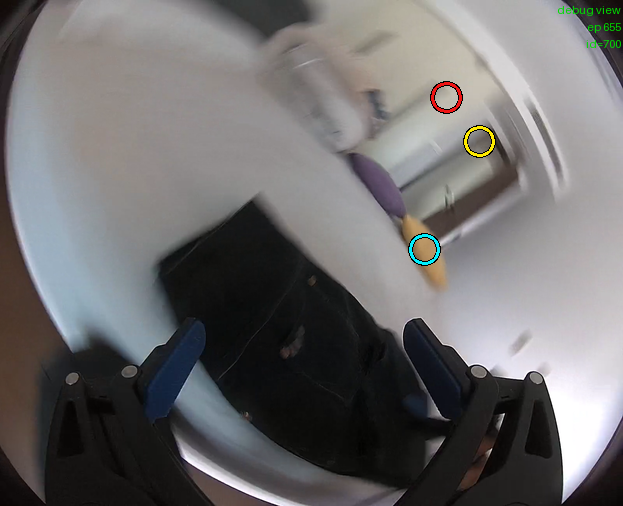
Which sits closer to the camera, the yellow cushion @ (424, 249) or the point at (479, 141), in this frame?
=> yellow cushion @ (424, 249)
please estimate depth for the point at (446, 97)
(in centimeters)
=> 186.2
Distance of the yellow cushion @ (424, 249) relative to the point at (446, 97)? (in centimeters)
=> 200.8
